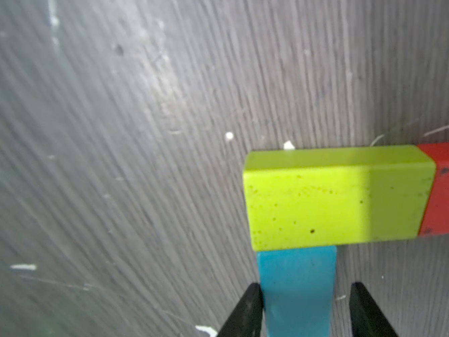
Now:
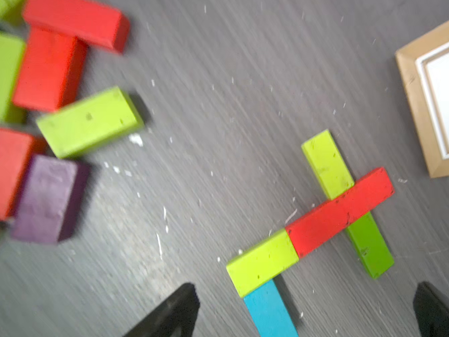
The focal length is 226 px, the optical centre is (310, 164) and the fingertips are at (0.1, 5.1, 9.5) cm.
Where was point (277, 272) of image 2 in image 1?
[354, 241]
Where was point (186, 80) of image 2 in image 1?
out of view
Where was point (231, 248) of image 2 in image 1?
[270, 127]
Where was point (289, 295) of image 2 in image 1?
[341, 269]
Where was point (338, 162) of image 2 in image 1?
out of view
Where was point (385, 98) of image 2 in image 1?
out of view
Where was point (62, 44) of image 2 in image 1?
out of view
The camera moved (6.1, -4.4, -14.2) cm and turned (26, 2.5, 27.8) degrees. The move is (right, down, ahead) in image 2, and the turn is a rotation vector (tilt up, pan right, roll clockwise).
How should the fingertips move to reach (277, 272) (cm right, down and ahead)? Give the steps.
Same point in image 1: (354, 241)
Lens distortion: small
Without the rotation = (354, 241) rotated by (-26, -2.5, -27.8) degrees = (423, 340)
Disparity in x = 423 - 277 = 146 px
Pixels from centre = 423 - 310 = 113 px
Depth = (focal length × move right - pixels from centre × move ahead) / disparity = (226 × 6.1 - 113 × (-14.2)) / 146 = (1378.6 - (-1604.6)) / 146 = 2983.2 / 146 = 20.4 cm
Right of the camera ≈ -3.0 cm
Down from the camera ≈ 9.1 cm
From the fingertips = (right, down, depth) - fingertips = (-3.0, 9.1, 20.4) - (0.1, 5.1, 9.5) = (-3.1, 4.0, 10.9) cm
If I closed now, would that point be between the fingertips? no
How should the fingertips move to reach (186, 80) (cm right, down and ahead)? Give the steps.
Same point in image 1: out of view, so can't triangulate
Depth by eye ≈ 20.9 cm
Right of the camera ≈ -11.5 cm
Down from the camera ≈ -7.2 cm
From the fingertips = (right, down, depth) - fingertips = (-11.5, -7.2, 20.9) - (0.1, 5.1, 9.5) = (-11.6, -12.3, 11.4) cm
If I closed now, would that point be between the fingertips? no
